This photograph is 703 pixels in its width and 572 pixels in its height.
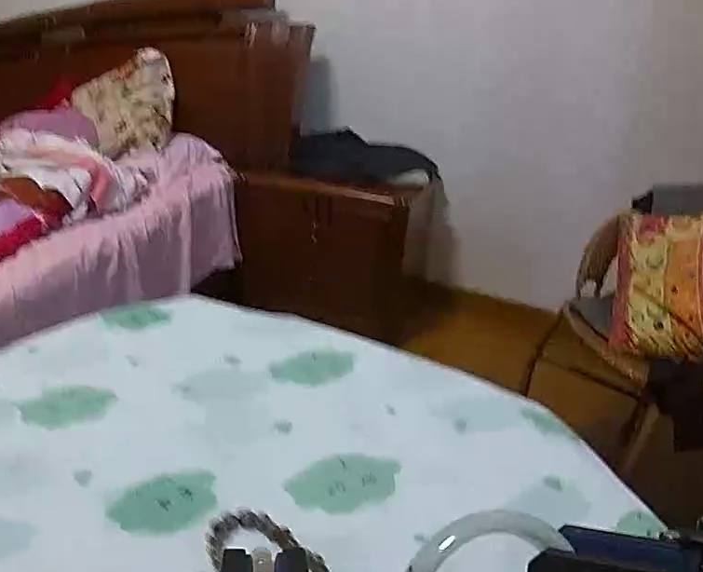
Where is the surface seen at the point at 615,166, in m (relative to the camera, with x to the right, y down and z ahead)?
(0.860, -0.425, 1.714)

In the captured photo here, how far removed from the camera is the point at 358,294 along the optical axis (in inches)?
66.52

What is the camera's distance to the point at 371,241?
63.71 inches

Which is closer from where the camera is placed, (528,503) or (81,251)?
(528,503)

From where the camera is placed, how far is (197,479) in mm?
316

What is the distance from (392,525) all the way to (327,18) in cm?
183.7

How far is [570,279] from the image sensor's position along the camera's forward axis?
1.887 meters

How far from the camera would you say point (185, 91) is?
5.773 feet

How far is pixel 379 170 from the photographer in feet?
5.516

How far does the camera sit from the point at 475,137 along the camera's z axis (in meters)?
1.824

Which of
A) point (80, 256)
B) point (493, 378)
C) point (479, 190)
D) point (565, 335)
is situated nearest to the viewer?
point (80, 256)

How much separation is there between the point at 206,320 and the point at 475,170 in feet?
5.046

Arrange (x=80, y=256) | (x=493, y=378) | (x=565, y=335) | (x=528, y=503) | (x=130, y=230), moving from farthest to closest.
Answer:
(x=493, y=378)
(x=565, y=335)
(x=130, y=230)
(x=80, y=256)
(x=528, y=503)

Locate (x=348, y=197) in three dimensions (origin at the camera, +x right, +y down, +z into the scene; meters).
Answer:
(-0.003, -0.248, 1.601)

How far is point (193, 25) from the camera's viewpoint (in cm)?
177.7

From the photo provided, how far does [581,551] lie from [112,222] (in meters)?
1.278

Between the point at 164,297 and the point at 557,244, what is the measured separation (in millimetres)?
1269

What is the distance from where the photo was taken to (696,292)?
0.985m

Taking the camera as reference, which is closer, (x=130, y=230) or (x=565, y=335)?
(x=130, y=230)

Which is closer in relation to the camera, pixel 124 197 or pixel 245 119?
pixel 124 197

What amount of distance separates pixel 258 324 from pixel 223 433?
0.490ft

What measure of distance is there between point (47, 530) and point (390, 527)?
0.640 feet

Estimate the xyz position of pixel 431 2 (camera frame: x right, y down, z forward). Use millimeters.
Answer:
(288, -935, 1703)
